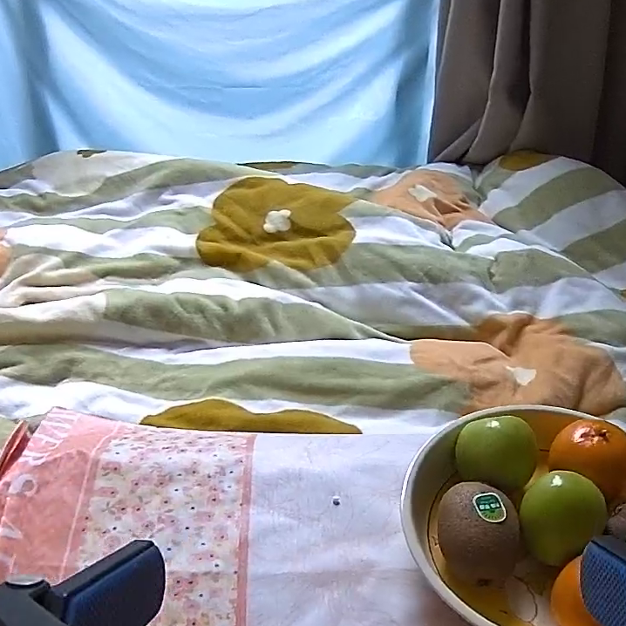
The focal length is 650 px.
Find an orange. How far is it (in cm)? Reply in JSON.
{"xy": [568, 621], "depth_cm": 32.8}
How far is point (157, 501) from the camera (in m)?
0.410
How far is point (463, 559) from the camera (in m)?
0.355
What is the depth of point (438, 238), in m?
1.022
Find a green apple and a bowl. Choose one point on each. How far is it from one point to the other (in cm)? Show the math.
Green apple: pixel (563, 514), depth ≈ 36.1 cm
Bowl: pixel (505, 605), depth ≈ 36.2 cm
Offset in the image plane ≈ 6.3 cm
Depth offset = 36.2 − 36.1 = 0.1 cm
Total distance = √(offset in the image plane² + depth offset²) = √(6.3² + 0.1²) = 6.3 cm
